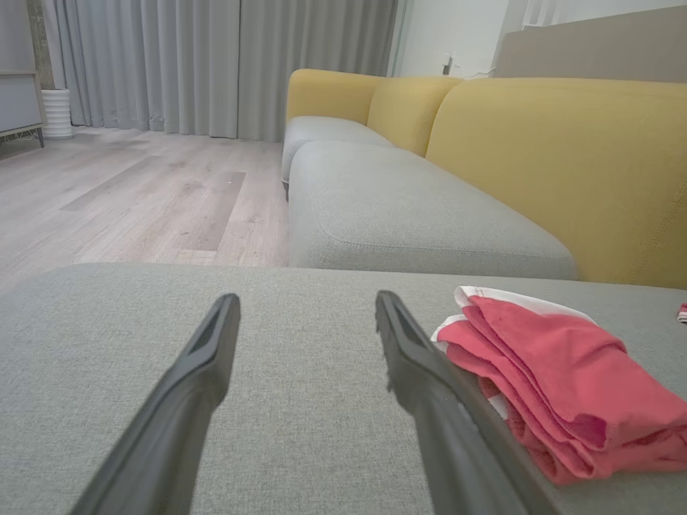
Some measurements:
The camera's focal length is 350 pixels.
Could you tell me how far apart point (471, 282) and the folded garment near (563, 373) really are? 216 millimetres.
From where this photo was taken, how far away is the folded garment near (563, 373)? 272 millimetres.
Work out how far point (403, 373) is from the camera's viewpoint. 81 millimetres.
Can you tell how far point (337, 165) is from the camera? 1104 millimetres.
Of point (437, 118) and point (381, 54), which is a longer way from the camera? Point (381, 54).
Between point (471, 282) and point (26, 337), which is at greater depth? Point (471, 282).
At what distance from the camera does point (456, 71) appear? 2143 millimetres.
